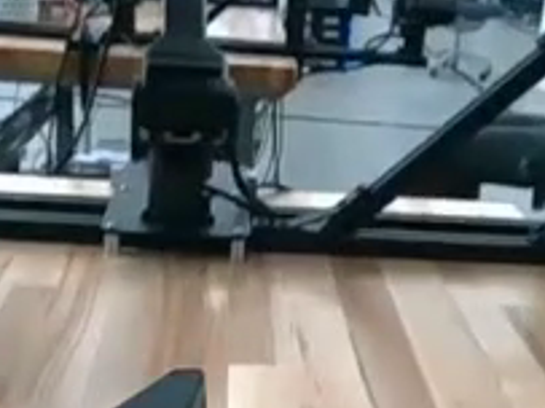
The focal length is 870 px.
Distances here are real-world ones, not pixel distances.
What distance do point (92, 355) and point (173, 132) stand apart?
248 millimetres

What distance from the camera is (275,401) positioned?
0.563 meters

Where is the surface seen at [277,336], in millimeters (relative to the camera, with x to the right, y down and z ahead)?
(5, 101, 654)

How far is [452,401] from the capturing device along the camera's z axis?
0.576 meters

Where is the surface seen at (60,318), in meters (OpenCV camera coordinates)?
(-0.159, 0.087, 0.660)

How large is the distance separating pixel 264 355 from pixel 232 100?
25.2 cm

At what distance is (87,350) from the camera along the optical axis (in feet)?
2.008

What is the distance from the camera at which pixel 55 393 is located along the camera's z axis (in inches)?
21.97

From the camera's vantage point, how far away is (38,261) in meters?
0.762

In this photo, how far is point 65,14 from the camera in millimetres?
2195

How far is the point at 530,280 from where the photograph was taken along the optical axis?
79.9cm

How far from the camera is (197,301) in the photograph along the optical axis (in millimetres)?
703

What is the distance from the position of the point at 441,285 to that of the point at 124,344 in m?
0.296

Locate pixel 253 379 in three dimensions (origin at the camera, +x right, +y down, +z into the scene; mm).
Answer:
(-12, 120, 588)

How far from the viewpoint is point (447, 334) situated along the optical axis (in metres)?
0.678
